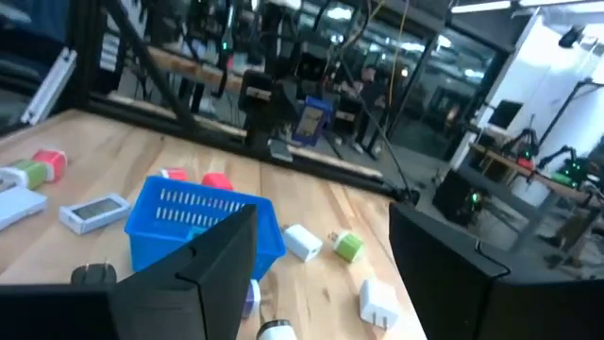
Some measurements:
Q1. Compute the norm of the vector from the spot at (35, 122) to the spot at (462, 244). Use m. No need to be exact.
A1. Just about 0.6 m.

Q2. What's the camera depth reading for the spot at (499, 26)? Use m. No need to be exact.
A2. I'd say 4.6 m.

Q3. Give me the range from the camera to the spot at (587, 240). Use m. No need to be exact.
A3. About 3.0 m from the camera.

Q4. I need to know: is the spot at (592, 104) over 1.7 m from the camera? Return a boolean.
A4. True

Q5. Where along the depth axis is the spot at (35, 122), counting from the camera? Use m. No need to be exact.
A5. The depth is 0.5 m.

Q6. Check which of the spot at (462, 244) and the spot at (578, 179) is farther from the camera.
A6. That would be the spot at (578, 179).

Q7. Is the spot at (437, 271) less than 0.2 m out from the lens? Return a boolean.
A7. True

